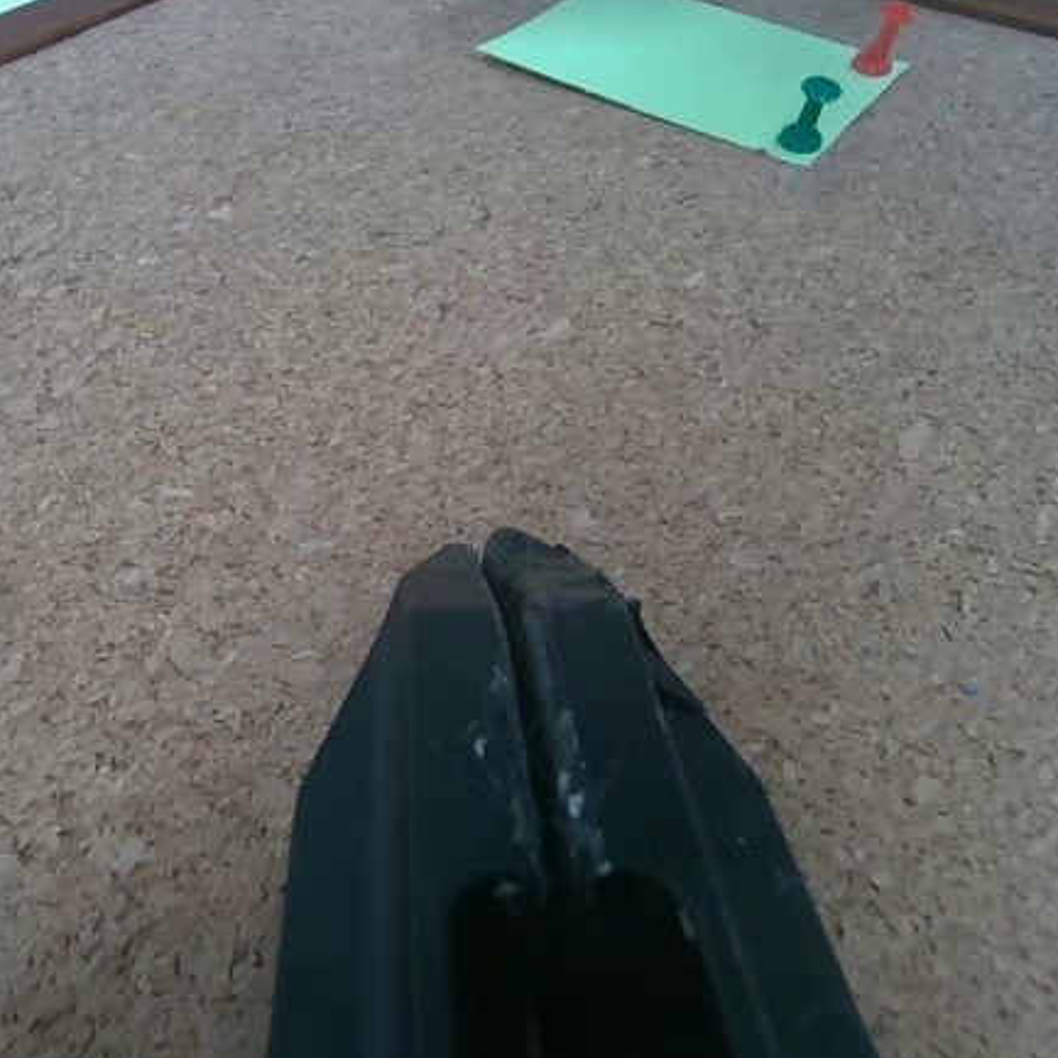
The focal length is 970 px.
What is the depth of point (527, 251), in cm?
15.1
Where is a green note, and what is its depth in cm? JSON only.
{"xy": [699, 67], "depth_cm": 19.3}
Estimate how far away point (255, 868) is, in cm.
8.8
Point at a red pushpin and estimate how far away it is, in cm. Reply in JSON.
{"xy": [875, 62], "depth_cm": 18.9}
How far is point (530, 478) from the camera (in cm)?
11.9
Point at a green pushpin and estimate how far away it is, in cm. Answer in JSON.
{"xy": [804, 140], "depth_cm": 17.2}
